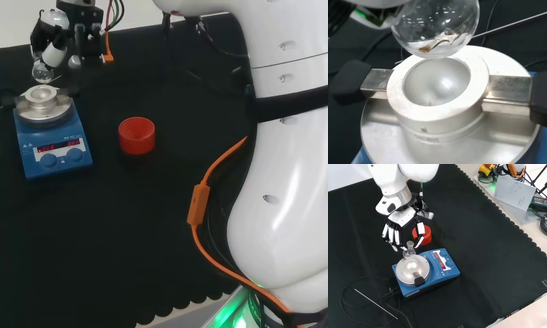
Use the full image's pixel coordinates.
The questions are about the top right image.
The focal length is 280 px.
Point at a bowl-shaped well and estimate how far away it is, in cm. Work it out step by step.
Location: (438, 82)
Edge pixels: (403, 86), (470, 78)
Size in the image = sqrt((470 - 403)^2 + (86 - 78)^2) = 67 px
True size: about 4.8 cm
Depth = focal length * true size / size in the image = 280 * 4.8 / 67 = 20.1 cm
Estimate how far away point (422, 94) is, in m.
0.205
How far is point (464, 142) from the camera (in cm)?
18.7
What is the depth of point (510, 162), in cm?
17.1
